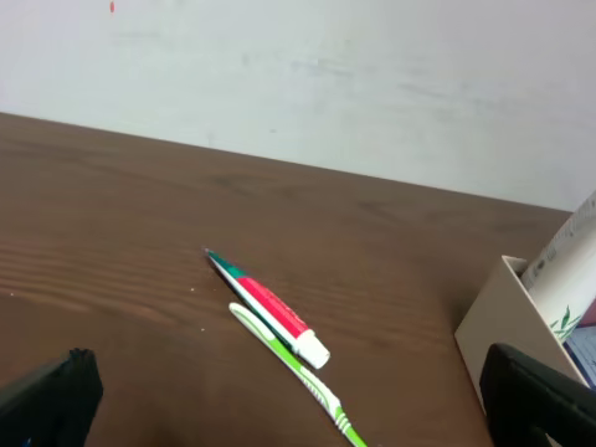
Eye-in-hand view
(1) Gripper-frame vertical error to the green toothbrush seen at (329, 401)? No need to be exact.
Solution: 156 mm down
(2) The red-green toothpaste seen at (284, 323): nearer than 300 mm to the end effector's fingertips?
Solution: Yes
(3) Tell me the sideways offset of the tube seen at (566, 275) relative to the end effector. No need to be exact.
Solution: 190 mm right
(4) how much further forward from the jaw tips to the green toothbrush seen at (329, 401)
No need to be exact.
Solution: 122 mm
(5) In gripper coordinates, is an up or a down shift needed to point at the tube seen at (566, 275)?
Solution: Down
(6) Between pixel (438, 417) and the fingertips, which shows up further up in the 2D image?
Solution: The fingertips
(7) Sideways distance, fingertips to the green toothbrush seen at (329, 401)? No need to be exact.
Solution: 33 mm right
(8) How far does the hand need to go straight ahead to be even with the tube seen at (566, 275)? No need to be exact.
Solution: 154 mm
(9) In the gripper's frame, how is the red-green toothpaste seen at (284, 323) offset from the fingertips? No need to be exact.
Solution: 3 mm right, 134 mm down, 176 mm forward
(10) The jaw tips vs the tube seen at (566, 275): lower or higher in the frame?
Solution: Lower
